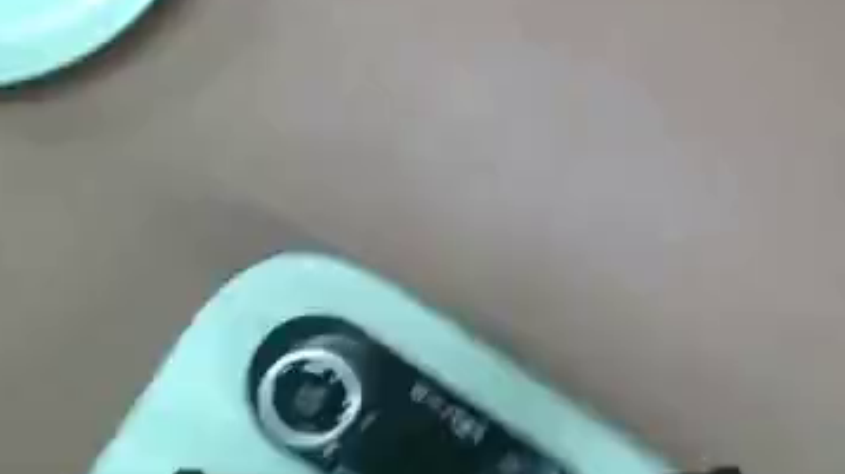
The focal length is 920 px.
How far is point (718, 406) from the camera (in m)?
0.375
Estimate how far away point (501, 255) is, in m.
0.373
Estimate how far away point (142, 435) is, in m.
0.315
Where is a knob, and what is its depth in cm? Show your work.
Pixel: (310, 395)
Endpoints: (259, 409), (359, 382)
Size in the image = √((359 - 259)² + (409 - 382)²) = 104 px
Actual size ≈ 3.3 cm
Depth = focal length × actual size / size in the image = 920 × 3.3 / 104 = 29.2 cm
